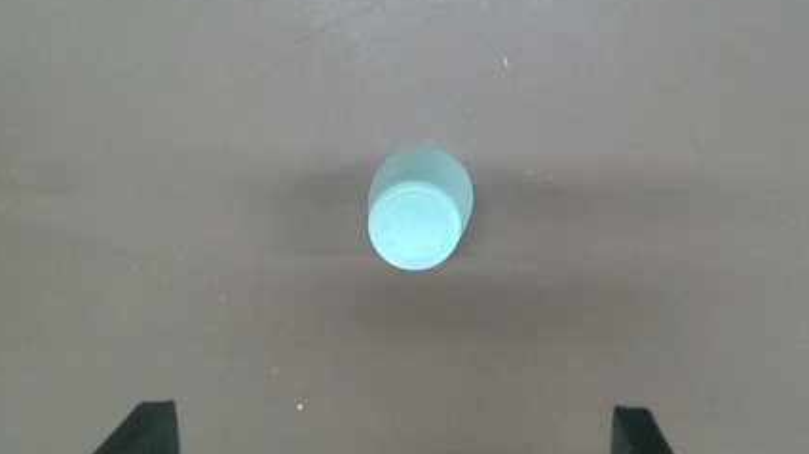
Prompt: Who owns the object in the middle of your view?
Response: I can't tell who owns it from the photo.

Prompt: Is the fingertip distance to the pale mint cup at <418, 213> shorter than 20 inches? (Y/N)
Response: Y.

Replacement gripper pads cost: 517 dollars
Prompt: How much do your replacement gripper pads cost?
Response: 517 dollars

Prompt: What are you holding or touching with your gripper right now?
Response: I'm not holding or touching anything that I can see.

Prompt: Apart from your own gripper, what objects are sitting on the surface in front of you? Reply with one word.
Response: Cup

